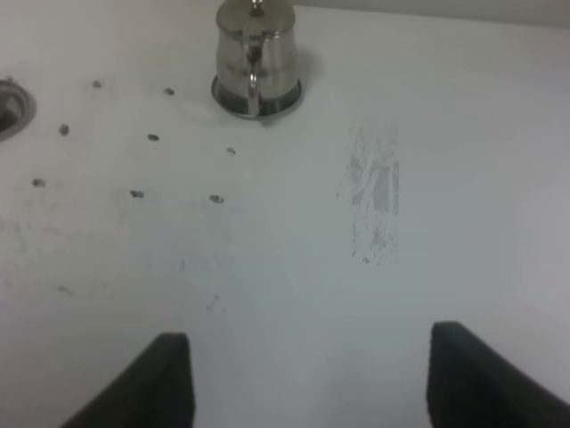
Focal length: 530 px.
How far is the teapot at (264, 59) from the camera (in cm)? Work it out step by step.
Actual size ≈ 8.0 cm
Opposite edges: (215, 59), (297, 59)
Size in pixels = 297 - 215 = 82 px
Distance from the camera = focal length * actual size / size in pixels = 530 * 8.0 / 82 = 51.7 cm
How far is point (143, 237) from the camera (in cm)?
43.9
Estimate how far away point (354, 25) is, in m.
0.66
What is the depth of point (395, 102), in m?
0.56
